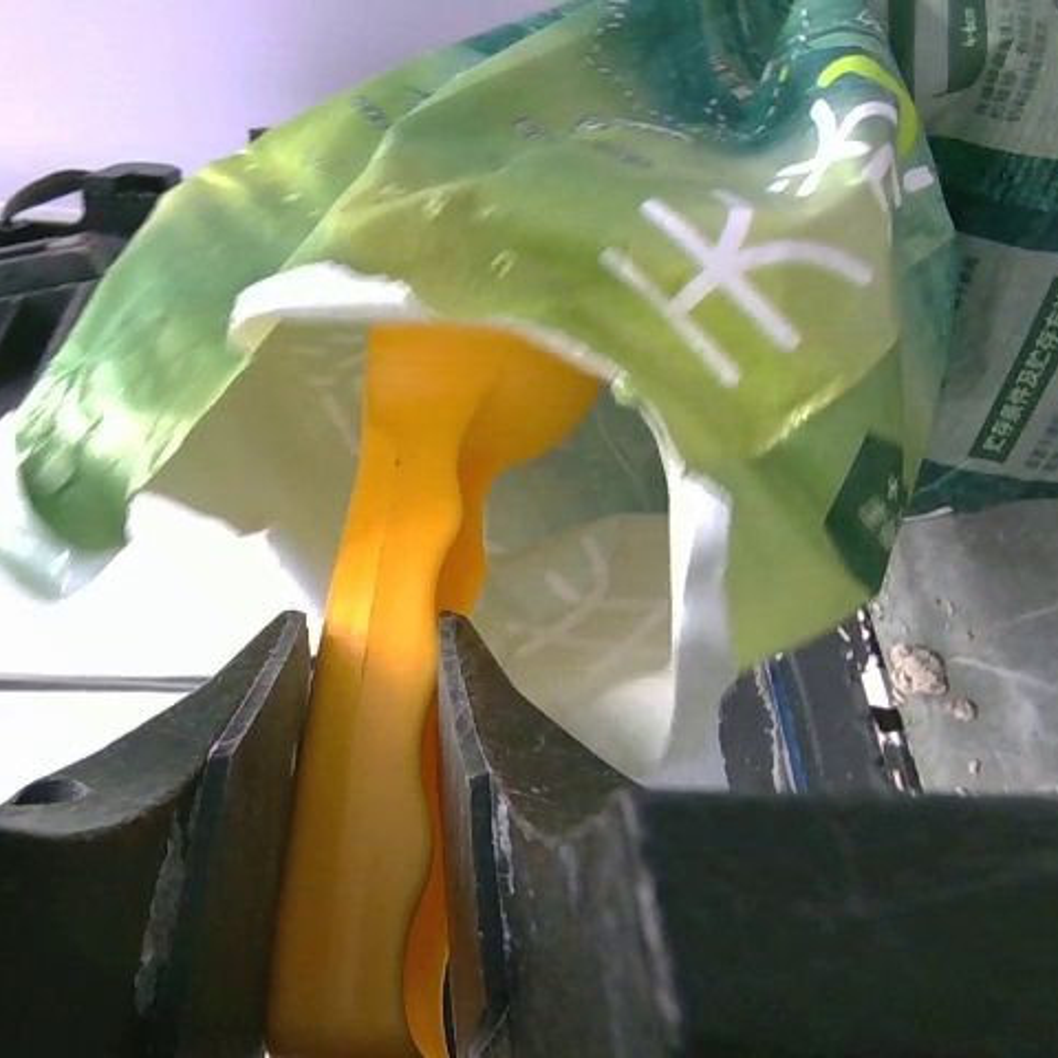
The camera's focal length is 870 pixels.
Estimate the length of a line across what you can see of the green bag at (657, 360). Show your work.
True size ≈ 16.2 cm
Opposite edges: (160, 205), (926, 444)
Size in the image = √((926 - 160)² + (444 - 205)²) = 802 px
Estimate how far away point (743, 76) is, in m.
0.15
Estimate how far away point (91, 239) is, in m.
0.26
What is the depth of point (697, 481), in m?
0.11
